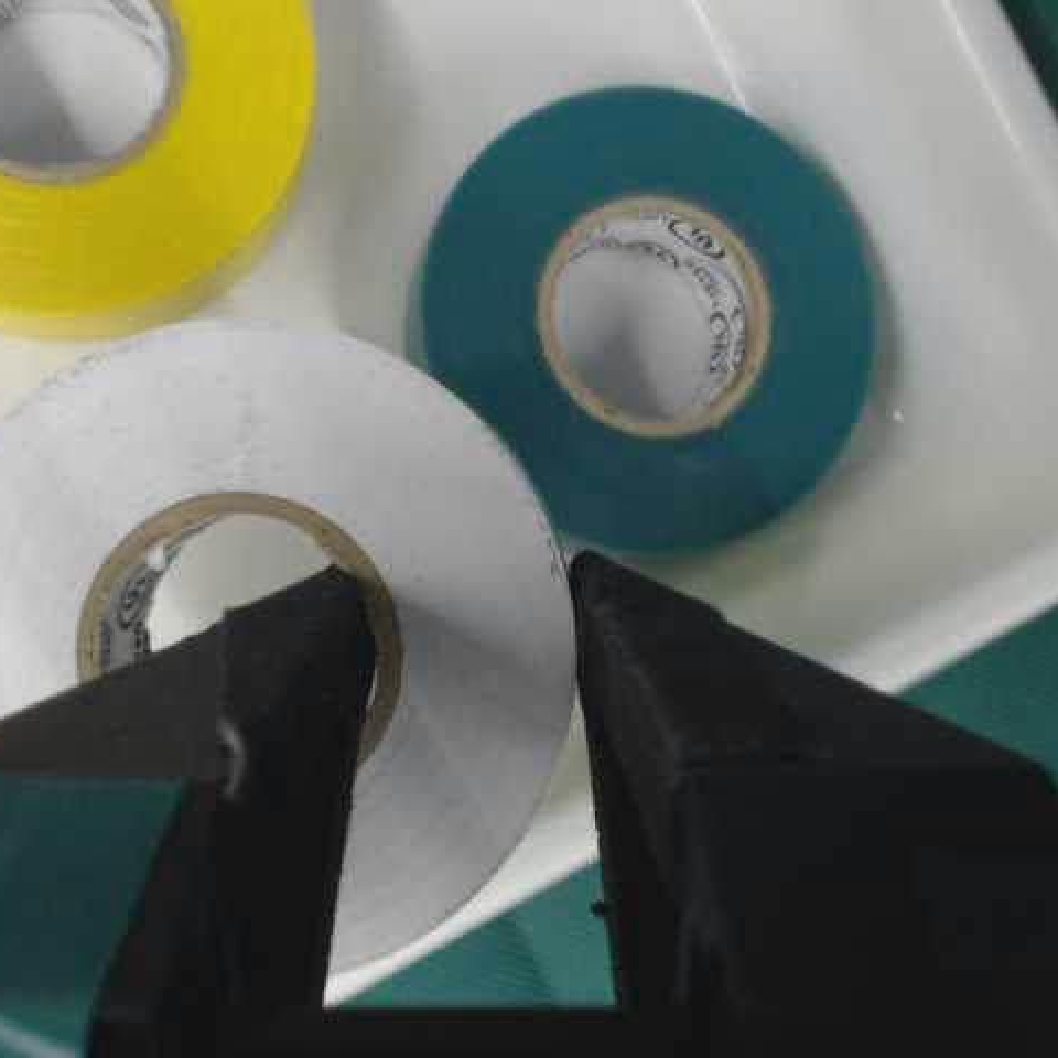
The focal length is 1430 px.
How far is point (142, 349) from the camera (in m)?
0.14
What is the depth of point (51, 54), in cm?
22.8
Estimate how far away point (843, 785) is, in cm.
8.7
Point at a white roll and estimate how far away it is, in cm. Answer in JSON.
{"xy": [186, 428], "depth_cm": 14.1}
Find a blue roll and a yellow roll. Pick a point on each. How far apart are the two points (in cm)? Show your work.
Blue roll: pixel (602, 170), depth ≈ 22.7 cm
Yellow roll: pixel (117, 247), depth ≈ 20.6 cm
Difference in the image plane ≈ 7.3 cm
Depth difference = 22.7 - 20.6 = 2.1 cm
Total distance = √(difference in the image plane² + depth difference²) = √(7.3² + 2.1²) = 7.6 cm
